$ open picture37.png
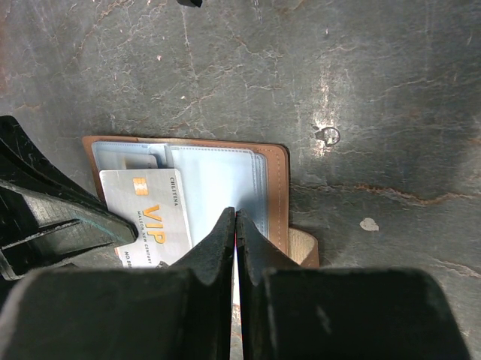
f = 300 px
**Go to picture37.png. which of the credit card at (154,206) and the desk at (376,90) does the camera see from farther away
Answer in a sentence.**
The credit card is the more distant one.

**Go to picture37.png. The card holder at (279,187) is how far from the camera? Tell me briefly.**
Roughly 5.5 inches from the viewpoint.

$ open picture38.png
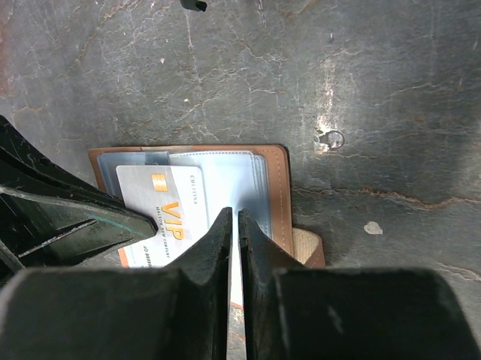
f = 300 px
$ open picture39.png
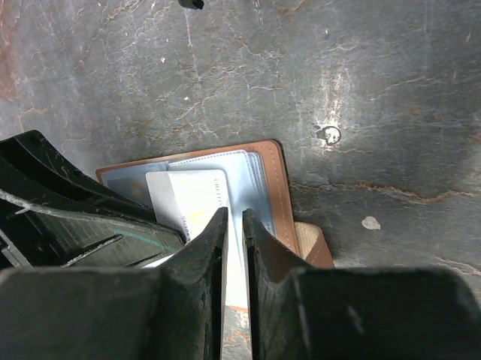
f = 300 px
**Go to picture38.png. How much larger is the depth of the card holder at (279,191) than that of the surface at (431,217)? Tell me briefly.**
1.3 inches.

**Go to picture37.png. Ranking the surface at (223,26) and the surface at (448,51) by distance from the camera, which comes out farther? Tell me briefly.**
The surface at (223,26), by depth.

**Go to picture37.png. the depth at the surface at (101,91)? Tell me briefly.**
7.9 inches.

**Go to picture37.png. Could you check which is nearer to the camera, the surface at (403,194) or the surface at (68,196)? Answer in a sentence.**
That would be the surface at (403,194).

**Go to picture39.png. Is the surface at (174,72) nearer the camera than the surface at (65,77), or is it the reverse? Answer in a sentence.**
Pretty sure it's the surface at (174,72).

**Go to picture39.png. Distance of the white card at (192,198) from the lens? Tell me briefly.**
Close to 6.8 inches.

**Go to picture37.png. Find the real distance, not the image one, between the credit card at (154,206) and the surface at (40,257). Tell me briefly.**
Just about 3.4 inches.

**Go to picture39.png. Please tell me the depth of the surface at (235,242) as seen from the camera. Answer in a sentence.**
I'd estimate 6.6 inches.

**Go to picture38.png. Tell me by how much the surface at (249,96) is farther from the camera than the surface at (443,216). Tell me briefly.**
Estimated 1.2 inches.

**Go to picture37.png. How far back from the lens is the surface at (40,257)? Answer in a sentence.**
I'd say 7.6 inches.

